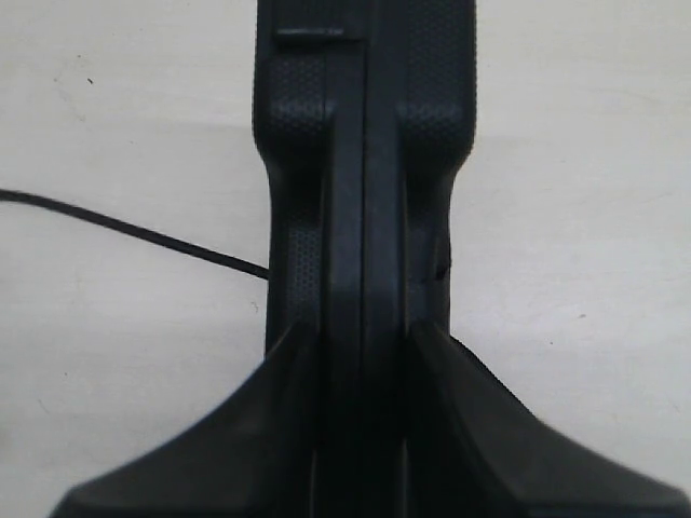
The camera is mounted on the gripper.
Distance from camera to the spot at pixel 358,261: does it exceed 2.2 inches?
yes

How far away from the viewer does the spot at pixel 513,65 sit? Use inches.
14.9 inches

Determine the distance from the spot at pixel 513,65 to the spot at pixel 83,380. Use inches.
13.9 inches

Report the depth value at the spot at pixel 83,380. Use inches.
13.0 inches

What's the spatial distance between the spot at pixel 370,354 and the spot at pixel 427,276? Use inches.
1.6 inches

